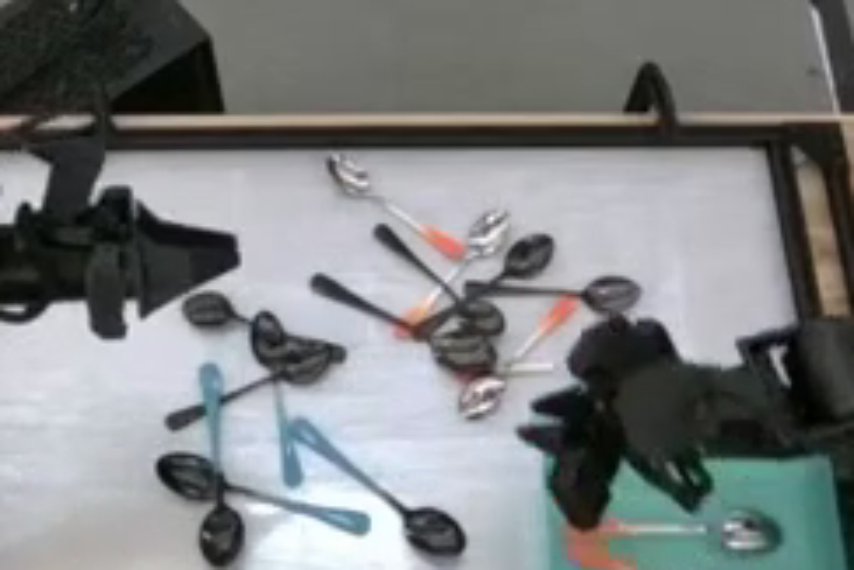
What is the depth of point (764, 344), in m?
0.726
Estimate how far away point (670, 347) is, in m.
0.860
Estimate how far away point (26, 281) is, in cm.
73.8
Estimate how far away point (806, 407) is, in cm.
70.6
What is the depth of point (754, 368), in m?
0.713
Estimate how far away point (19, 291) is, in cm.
74.2
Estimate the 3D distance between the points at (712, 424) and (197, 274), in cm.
34.4
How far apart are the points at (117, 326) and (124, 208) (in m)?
0.184
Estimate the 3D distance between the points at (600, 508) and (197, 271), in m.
0.323
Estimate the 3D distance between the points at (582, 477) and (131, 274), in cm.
33.3
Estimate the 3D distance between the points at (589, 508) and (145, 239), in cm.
35.2
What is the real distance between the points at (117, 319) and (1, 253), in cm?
10.6
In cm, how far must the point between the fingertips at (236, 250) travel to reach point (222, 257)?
2.6
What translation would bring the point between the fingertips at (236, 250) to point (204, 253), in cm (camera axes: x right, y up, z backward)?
-1.8, -0.4, 3.0
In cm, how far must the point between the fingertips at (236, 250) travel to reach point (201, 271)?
3.8
